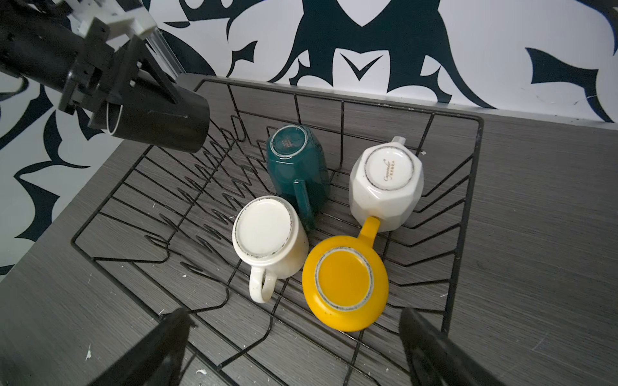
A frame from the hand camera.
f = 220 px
1. Answer true or false: the yellow mug at (344, 271) would be the shorter one if set beside the looped handle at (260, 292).
false
2. Which would leave less of the scene visible when the robot holds it up to its camera, the looped handle or the yellow mug at (344, 271)?
the yellow mug
